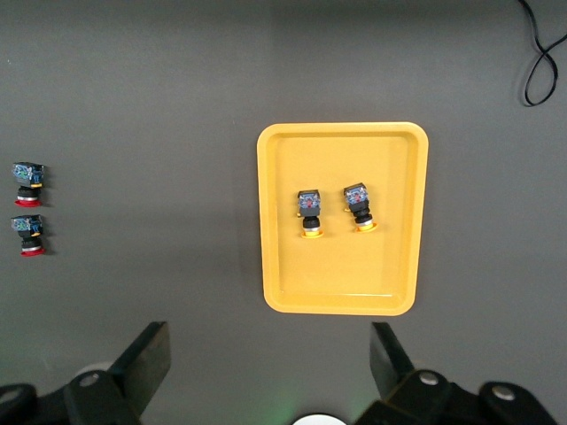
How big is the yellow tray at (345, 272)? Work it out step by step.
True size ≈ 33.6 cm
Edge pixels: (342, 123), (342, 313)
Size in the image = 313 - 123 = 190 px
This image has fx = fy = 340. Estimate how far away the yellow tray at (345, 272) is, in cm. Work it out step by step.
Distance from the camera = focal length · true size / size in the image = 340 · 33.6 / 190 = 60.1 cm
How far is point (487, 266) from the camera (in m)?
0.599
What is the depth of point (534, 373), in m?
0.646
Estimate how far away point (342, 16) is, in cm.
51.6
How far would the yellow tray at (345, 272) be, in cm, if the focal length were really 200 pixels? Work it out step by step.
Distance from the camera = focal length · true size / size in the image = 200 · 33.6 / 190 = 35.4 cm
